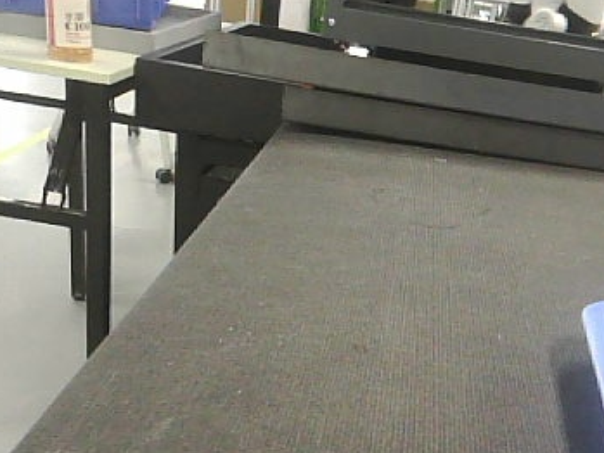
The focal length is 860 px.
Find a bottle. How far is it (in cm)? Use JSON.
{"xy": [64, 12], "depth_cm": 122.7}
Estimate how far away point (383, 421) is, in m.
0.427
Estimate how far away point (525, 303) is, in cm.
59.3
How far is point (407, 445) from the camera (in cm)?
41.0
